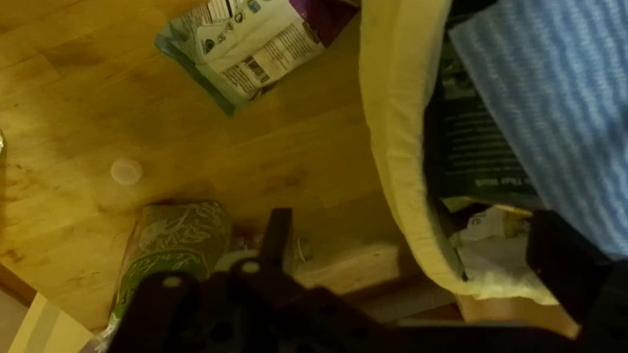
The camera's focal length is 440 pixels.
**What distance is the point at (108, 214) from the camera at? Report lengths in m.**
0.465 meters

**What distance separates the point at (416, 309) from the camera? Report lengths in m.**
0.600 meters

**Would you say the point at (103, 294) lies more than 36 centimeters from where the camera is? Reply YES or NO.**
YES

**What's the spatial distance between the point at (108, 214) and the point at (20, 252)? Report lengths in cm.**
11.4 centimeters

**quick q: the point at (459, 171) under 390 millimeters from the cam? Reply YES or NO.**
YES

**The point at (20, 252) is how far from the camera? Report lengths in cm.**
48.6 centimeters

